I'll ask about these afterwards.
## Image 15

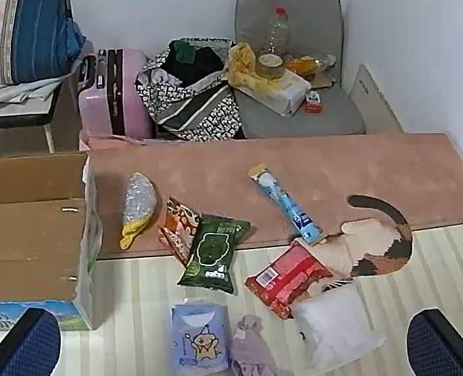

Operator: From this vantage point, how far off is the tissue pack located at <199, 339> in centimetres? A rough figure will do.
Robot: about 53 centimetres
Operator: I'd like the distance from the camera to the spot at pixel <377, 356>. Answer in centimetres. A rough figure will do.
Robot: about 55 centimetres
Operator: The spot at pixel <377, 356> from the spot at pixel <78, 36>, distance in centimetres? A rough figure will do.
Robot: about 130 centimetres
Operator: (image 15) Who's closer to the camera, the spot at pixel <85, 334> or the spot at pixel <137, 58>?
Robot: the spot at pixel <85, 334>
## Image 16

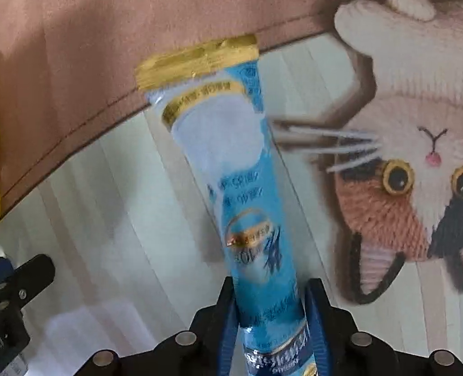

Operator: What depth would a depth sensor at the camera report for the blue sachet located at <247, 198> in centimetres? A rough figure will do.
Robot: about 9 centimetres
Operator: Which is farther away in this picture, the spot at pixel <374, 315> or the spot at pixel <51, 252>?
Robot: the spot at pixel <51, 252>
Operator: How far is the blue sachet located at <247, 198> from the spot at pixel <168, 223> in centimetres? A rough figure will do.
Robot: about 4 centimetres
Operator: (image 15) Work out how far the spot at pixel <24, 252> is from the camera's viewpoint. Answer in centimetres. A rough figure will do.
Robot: about 61 centimetres
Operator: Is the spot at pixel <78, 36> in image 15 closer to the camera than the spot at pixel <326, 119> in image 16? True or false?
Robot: false
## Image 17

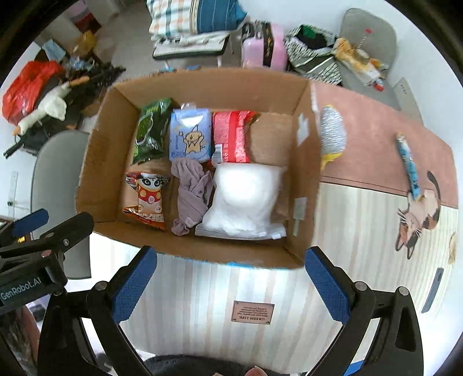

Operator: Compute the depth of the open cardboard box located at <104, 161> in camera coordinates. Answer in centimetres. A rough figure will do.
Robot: about 26 centimetres
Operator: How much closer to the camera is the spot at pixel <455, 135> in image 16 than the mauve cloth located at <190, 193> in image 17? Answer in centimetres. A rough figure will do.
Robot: 16 centimetres
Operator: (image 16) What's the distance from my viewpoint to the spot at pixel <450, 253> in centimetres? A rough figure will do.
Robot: about 10 centimetres
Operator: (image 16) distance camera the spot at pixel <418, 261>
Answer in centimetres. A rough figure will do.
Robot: about 10 centimetres
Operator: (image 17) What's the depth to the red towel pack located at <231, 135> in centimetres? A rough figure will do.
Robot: about 26 centimetres
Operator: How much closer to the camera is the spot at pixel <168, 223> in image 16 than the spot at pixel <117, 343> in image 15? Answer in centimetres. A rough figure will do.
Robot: 43 centimetres
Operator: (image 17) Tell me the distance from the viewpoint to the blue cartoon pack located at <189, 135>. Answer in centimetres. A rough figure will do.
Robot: about 28 centimetres
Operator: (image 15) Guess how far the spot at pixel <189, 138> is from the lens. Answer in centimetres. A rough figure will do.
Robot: about 131 centimetres
